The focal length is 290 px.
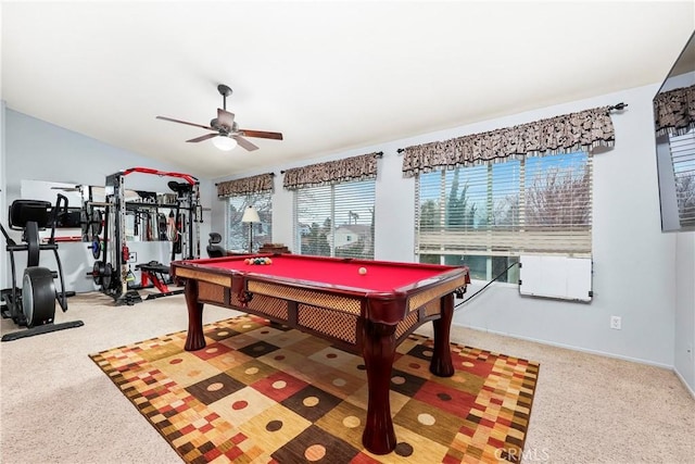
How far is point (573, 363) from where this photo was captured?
247cm

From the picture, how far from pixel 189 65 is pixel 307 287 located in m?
2.76

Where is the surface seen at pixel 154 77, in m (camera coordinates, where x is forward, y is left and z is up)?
(3.24, 2.14, 1.71)

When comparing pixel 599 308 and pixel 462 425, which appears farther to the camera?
pixel 599 308

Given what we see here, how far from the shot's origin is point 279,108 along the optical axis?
142 inches

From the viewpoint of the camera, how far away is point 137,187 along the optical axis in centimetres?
580

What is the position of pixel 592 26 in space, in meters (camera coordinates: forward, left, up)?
(2.02, -1.69, 1.42)

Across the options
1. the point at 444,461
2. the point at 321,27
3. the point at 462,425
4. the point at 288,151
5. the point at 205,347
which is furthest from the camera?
the point at 288,151

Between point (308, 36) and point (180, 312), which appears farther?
point (180, 312)

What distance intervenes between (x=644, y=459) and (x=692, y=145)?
183 cm

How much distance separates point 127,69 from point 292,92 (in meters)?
1.76

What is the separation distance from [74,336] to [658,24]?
219 inches

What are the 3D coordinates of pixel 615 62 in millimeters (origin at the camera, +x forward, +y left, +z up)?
(2299, -2104, 1331)

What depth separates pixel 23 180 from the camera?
4.53 metres

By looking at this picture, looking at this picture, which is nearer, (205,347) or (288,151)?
(205,347)

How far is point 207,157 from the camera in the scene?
5617mm

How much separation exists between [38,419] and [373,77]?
3.48 metres

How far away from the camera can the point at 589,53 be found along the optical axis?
2.25 m

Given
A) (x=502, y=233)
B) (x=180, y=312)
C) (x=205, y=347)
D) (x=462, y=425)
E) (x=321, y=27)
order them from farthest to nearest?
1. (x=180, y=312)
2. (x=502, y=233)
3. (x=205, y=347)
4. (x=321, y=27)
5. (x=462, y=425)

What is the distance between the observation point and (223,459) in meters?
1.40

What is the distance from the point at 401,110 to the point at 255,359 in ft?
9.66

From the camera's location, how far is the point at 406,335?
1681 millimetres

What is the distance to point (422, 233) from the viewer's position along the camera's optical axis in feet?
12.4
